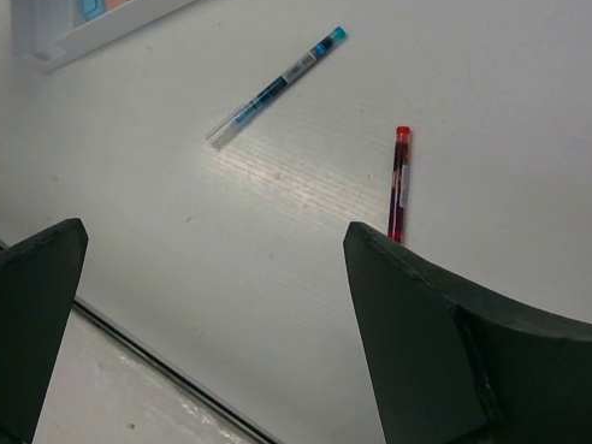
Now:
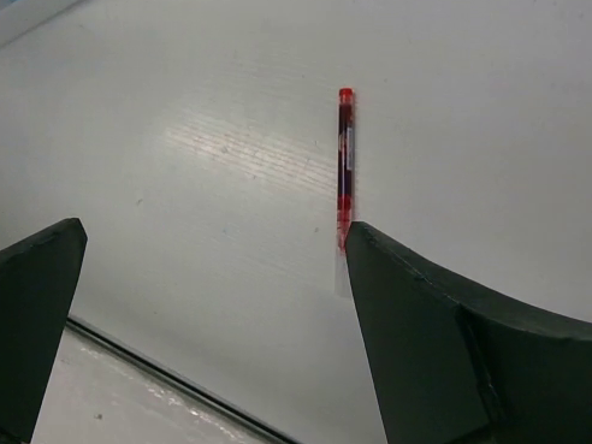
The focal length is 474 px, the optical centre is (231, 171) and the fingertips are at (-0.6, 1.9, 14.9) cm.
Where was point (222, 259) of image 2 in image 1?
[266, 283]
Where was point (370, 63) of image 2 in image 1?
[430, 103]
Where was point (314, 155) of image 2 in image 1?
[367, 190]
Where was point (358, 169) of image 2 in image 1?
[410, 206]
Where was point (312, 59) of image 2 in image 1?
[371, 95]
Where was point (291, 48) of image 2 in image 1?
[352, 84]
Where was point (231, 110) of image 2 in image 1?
[287, 138]
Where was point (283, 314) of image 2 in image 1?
[322, 344]
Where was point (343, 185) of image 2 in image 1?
[394, 222]
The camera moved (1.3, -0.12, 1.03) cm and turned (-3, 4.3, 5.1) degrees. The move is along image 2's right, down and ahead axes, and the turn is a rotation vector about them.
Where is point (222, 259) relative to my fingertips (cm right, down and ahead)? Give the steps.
Same point in image 1: (266, 283)
Lens distortion: small
Without the rotation = (266, 283) rotated by (3, -4.3, -5.1) degrees = (239, 255)
Parallax in x = 239 - 222 = 17 px
Pixels from centre = 239 - 231 = 8 px
Depth = (focal length × move right - pixels from centre × move ahead) / parallax = (474 × 1.3 - 8 × 1.03) / 17 = (616.2 - 8.24) / 17 = 607.96 / 17 = 35.8 cm
Right of the camera = (x - centre x) × depth / focal length = (222 - 231) × 35.8 / 474 = -0.7 cm
Down from the camera = (y - centre y) × depth / focal length = (259 - 171) × 35.8 / 474 = 6.6 cm
Offset = (right, down, depth) - fingertips = (-0.7, 6.6, 35.8) - (-0.6, 1.9, 14.9) = (-0.1, 4.7, 20.9) cm
Would the fingertips close on that exact spot? no
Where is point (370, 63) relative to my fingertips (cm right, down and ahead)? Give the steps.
Same point in image 1: (430, 103)
Lens distortion: small, but there's too little parallax to triangulate reliably
Estimated depth ≈ 33.1 cm
Right of the camera = (x - centre x) × depth / focal length = (370 - 231) × 33.1 / 474 = 9.7 cm
Down from the camera = (y - centre y) × depth / focal length = (63 - 171) × 33.1 / 474 = -7.5 cm
Offset = (right, down, depth) - fingertips = (9.7, -7.5, 33.1) - (-0.6, 1.9, 14.9) = (10.3, -9.4, 18.2) cm
Would the fingertips close on that exact spot? no
